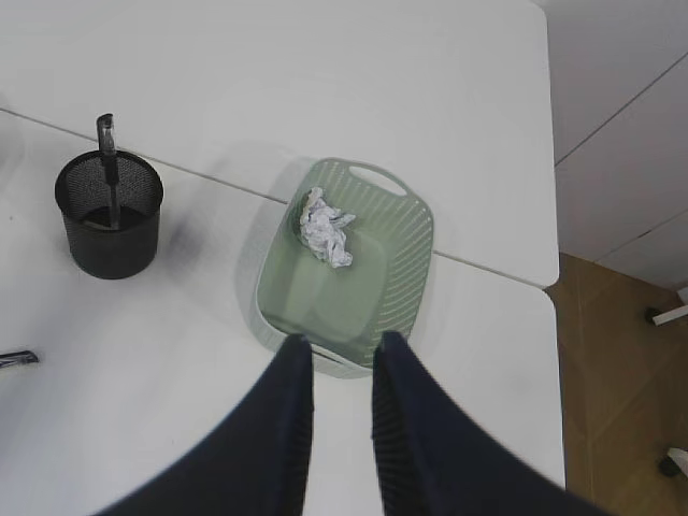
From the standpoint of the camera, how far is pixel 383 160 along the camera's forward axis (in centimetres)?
69.6

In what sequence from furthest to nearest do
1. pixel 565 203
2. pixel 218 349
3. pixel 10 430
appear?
pixel 565 203 → pixel 218 349 → pixel 10 430

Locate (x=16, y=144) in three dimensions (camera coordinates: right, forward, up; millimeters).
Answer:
(-340, 549, 95)

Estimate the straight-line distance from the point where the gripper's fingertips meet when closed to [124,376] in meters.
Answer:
0.423

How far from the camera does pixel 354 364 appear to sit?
1.501 feet

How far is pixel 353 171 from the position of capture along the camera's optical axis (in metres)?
0.572

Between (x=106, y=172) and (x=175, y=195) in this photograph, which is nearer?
(x=106, y=172)

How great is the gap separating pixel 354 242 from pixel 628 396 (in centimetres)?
126.4

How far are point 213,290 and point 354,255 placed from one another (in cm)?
16.6

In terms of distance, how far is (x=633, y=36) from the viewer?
1.010 m

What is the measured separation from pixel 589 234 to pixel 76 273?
1.452 meters

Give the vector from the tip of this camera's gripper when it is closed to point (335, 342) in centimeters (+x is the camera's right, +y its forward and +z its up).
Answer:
(-1.0, 43.8, -8.6)

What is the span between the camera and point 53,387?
45.8cm

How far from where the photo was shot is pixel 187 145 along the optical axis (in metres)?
0.614

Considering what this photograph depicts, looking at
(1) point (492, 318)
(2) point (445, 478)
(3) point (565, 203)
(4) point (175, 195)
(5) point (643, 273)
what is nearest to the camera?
(2) point (445, 478)

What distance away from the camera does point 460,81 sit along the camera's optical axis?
0.816 metres

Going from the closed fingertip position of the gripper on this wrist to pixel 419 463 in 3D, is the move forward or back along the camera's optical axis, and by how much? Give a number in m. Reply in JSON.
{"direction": "back", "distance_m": 0.052}

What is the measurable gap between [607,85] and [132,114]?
958 millimetres

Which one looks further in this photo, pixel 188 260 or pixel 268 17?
pixel 268 17

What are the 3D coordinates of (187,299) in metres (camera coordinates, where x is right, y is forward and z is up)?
(-0.160, 0.532, -0.063)

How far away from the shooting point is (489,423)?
0.576 m

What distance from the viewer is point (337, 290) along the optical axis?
23.11 inches

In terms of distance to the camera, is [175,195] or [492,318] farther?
[492,318]

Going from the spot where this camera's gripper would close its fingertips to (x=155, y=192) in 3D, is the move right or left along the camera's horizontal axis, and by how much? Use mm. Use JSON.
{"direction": "left", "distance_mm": 170}

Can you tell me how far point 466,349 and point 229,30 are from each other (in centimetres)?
51.3

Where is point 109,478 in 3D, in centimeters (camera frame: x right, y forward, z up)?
(-19.6, 44.1, -20.1)

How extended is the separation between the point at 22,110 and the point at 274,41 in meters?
0.324
